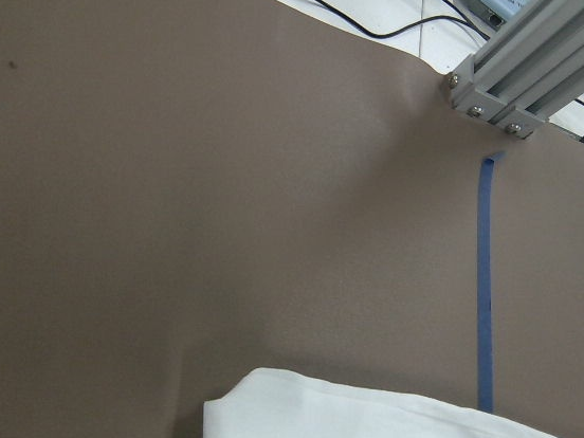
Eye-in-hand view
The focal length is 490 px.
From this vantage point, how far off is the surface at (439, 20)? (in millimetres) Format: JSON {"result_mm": 552}
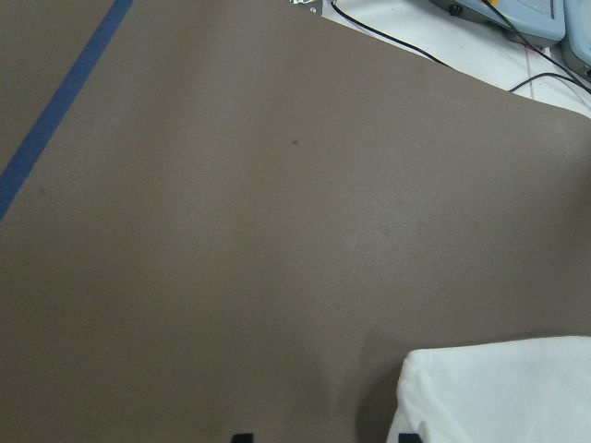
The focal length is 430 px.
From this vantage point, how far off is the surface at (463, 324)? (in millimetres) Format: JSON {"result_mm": 227}
